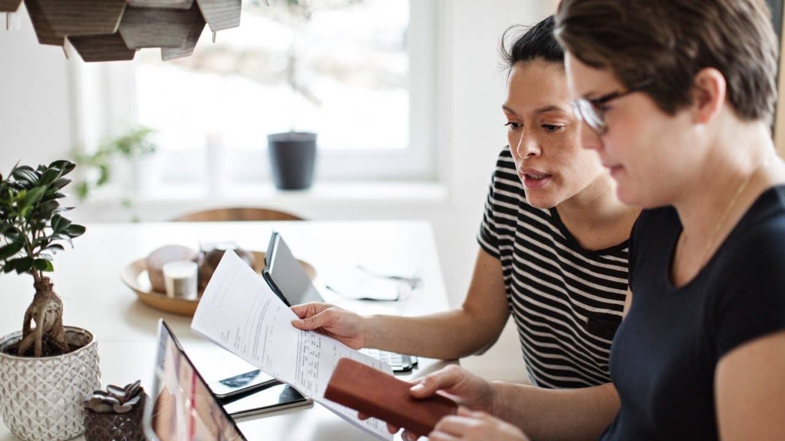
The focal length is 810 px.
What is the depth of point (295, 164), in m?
2.88
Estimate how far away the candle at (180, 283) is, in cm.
163.4
